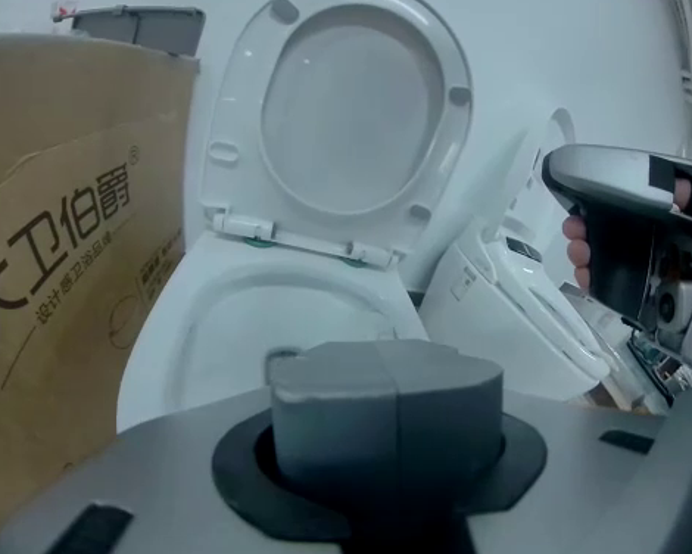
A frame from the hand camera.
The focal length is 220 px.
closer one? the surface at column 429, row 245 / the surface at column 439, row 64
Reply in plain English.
It's the surface at column 439, row 64.

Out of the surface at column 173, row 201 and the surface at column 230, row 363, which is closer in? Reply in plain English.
The surface at column 230, row 363, by the look of it.

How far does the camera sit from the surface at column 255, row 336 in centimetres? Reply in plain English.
36.6 cm.

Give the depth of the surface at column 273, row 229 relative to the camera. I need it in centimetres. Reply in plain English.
33.6 cm.

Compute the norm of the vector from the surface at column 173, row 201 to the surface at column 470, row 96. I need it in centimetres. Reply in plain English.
69.4 cm

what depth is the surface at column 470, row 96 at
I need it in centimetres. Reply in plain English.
Roughly 24.9 cm from the viewpoint.

